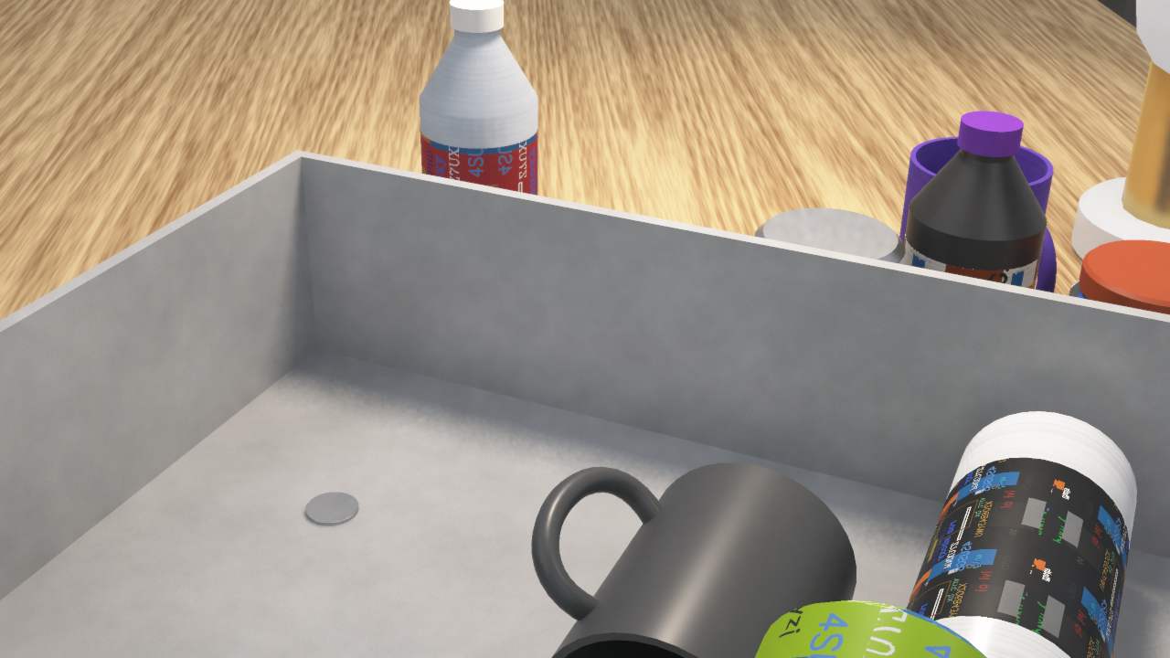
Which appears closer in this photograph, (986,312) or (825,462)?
(986,312)

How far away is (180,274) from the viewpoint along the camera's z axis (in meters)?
0.672

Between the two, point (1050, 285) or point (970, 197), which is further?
point (1050, 285)

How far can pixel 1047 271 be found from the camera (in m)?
0.761

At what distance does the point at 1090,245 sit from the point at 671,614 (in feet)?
1.820

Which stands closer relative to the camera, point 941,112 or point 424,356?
point 424,356

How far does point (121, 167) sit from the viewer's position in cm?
104.5

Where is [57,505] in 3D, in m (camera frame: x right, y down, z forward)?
(-0.234, 0.079, 0.624)

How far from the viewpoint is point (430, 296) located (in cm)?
75.2

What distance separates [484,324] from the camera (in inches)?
29.33

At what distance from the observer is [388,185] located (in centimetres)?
73.1

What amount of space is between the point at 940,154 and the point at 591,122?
1.238 ft

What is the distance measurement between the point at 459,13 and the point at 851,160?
1.358 feet

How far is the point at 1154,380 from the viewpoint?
61.0cm

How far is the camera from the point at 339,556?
634mm

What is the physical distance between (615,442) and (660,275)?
0.306 feet

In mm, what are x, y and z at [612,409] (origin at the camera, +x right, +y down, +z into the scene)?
(15, 42, 735)
